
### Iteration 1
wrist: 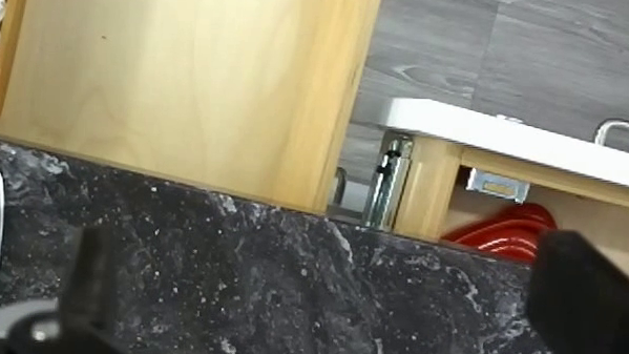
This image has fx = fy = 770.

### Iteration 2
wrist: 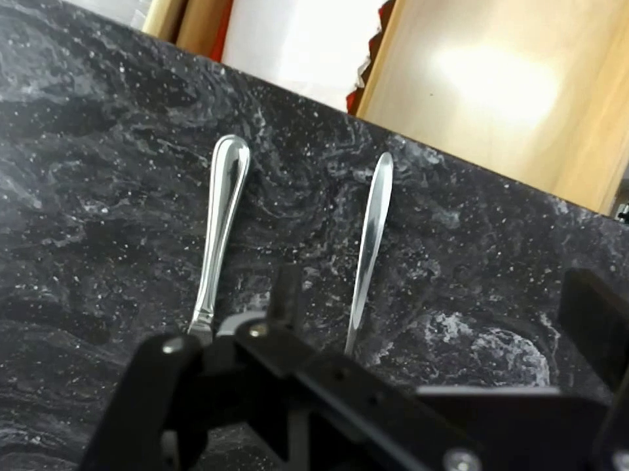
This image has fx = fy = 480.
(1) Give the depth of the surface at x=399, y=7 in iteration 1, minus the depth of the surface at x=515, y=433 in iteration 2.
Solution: 1.27 m

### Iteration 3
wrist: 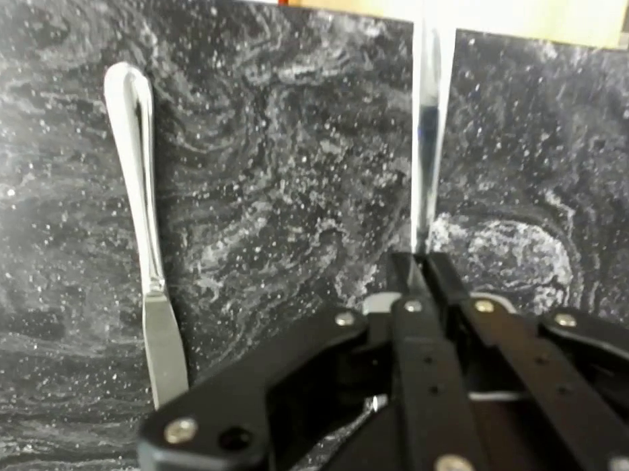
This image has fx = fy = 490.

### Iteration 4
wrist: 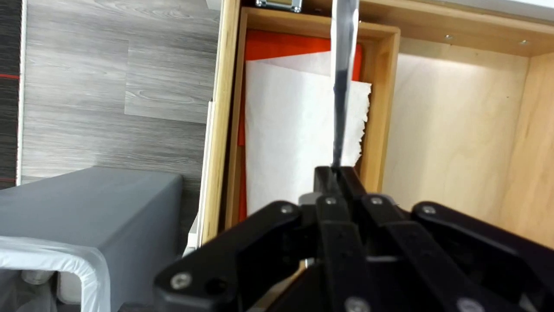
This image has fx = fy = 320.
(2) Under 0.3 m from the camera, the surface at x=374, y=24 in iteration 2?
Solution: No
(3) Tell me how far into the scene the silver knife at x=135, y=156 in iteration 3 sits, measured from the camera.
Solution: 0.25 m
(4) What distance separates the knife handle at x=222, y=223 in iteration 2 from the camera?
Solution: 0.29 m
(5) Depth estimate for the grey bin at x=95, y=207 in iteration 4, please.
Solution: 0.58 m
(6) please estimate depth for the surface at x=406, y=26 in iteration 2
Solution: 0.43 m
